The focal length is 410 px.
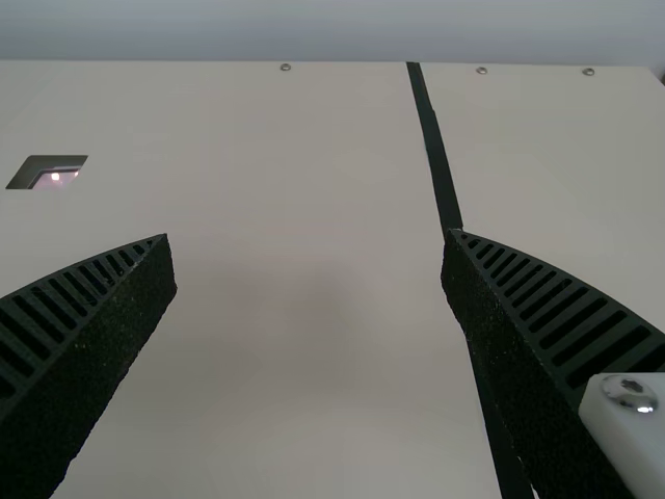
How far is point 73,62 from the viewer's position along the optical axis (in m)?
0.54

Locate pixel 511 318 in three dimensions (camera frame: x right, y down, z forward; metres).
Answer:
(0.036, 0.014, 0.081)

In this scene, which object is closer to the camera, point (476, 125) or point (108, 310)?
point (108, 310)

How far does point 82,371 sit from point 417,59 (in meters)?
0.63

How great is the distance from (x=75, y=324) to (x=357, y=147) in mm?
378

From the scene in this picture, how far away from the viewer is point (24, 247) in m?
0.34

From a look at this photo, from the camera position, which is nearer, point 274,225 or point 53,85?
point 274,225

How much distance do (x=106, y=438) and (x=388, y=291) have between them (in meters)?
0.21

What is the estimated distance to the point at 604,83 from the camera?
0.52 meters

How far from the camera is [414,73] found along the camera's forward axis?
1.728 ft

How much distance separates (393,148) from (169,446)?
33.2 centimetres

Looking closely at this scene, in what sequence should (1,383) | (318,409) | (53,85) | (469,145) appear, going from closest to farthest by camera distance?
(1,383)
(318,409)
(469,145)
(53,85)

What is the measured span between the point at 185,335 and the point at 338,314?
0.11 metres

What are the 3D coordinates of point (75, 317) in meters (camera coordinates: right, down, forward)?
(-0.051, 0.014, 0.080)

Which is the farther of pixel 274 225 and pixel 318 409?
pixel 274 225

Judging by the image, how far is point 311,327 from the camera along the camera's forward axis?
29.9 centimetres

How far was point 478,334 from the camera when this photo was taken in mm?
98

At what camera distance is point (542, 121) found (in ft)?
1.52

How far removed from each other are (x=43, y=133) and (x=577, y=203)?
560mm

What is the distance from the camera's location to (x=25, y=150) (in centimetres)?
42.7

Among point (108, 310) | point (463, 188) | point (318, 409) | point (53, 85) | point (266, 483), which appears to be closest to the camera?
point (108, 310)

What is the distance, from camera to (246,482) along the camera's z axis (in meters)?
0.24

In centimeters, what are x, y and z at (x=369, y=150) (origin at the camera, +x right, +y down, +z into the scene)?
(3.7, -10.3, 42.6)
